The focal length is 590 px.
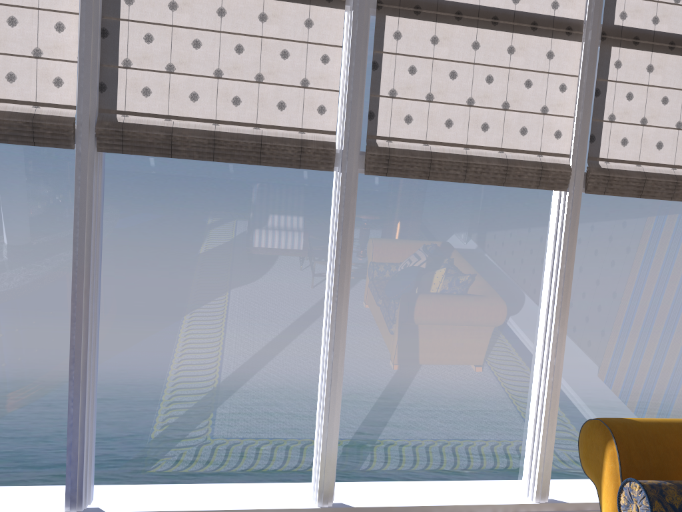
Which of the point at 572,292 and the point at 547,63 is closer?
the point at 547,63

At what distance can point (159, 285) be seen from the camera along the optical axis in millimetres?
23779

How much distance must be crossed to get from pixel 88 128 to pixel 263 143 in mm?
966

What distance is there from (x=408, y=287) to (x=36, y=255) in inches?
590

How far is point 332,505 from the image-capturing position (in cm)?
380

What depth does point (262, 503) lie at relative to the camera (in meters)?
3.81

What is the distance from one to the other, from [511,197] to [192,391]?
1649 centimetres

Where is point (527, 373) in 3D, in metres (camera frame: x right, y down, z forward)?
(7.69, 4.93, 26.17)

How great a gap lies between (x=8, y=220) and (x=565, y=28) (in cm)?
2338

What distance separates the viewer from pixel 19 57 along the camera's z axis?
10.6ft

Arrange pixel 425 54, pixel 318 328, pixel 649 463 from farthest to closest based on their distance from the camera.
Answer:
pixel 318 328 > pixel 425 54 > pixel 649 463

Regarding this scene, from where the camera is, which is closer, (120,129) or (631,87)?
(120,129)

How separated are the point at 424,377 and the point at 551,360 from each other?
22.4 meters

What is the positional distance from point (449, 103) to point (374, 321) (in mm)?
22376

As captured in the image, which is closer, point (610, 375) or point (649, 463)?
point (649, 463)

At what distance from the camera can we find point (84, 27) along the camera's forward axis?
325 centimetres

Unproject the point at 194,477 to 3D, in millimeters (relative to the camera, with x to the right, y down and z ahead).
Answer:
(-6379, 8642, 23729)

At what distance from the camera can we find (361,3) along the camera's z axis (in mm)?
3482

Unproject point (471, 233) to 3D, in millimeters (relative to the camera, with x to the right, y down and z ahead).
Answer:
(5420, -1312, 27104)

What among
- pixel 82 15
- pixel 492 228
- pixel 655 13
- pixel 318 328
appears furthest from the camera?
pixel 492 228

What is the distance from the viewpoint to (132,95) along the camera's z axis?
3344 mm

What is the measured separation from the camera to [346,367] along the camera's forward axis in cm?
2530

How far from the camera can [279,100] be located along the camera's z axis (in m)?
3.49
